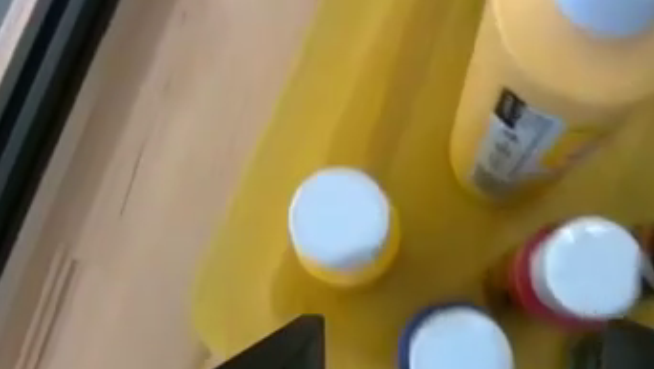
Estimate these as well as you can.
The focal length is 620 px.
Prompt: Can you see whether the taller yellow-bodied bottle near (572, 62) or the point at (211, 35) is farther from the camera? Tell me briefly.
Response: The point at (211, 35) sits farther back.

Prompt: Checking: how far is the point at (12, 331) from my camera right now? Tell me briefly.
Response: 274 mm from the camera.

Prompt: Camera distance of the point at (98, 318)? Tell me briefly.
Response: That's 271 mm.

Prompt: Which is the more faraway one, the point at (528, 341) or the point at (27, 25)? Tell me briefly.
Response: The point at (27, 25) is the more distant one.

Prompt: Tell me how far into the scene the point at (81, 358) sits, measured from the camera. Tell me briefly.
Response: The point at (81, 358) sits about 268 mm away.

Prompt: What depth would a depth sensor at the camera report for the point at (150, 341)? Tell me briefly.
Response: The point at (150, 341) sits about 266 mm away.

